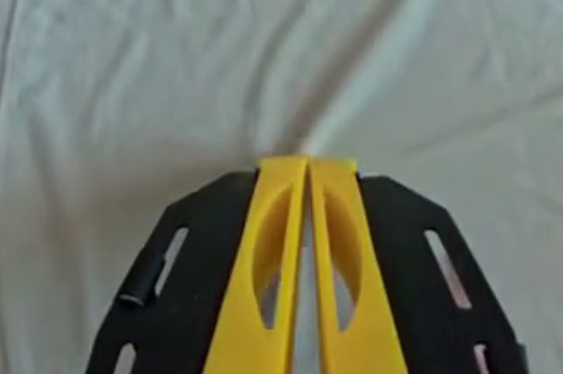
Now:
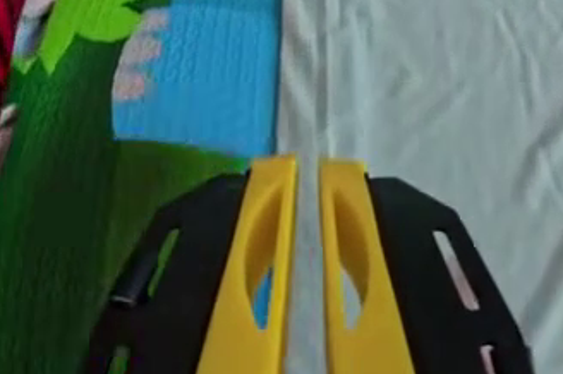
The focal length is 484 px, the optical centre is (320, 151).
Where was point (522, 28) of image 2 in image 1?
out of view
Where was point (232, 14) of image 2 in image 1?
out of view
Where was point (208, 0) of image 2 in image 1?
out of view
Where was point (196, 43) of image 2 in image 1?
out of view
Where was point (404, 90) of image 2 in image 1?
out of view
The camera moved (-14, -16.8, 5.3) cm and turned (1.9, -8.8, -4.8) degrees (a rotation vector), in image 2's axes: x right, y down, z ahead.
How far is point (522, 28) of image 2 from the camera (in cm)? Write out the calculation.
In image 1: out of view, so can't triangulate
Depth ≈ 28.9 cm
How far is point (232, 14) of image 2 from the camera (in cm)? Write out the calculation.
In image 1: out of view, so can't triangulate
Depth ≈ 29.6 cm
